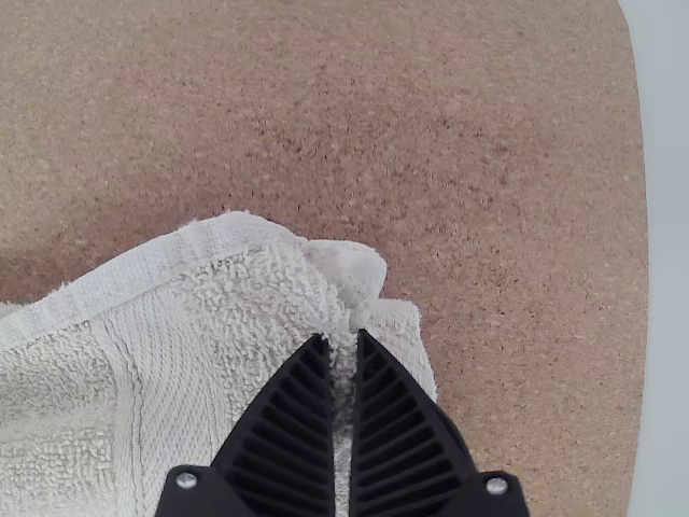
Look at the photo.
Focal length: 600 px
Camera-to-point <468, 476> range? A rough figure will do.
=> 0.10 m.
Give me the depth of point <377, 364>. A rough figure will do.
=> 0.13 m.
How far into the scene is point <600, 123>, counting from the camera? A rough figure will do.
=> 0.19 m.
